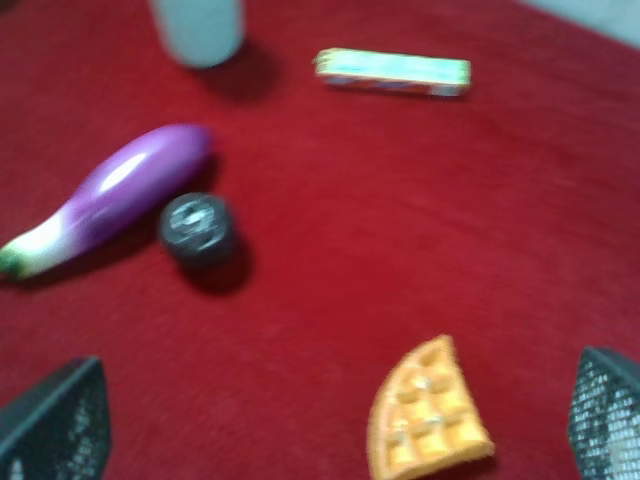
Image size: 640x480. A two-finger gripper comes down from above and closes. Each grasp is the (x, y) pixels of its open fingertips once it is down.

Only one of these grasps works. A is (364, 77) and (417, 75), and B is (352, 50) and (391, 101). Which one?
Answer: B

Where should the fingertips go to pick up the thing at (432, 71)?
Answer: [[394, 46], [431, 112]]

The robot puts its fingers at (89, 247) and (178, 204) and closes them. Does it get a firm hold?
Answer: No

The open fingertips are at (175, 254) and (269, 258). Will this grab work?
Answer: No

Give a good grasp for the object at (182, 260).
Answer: [[152, 258], [249, 222]]

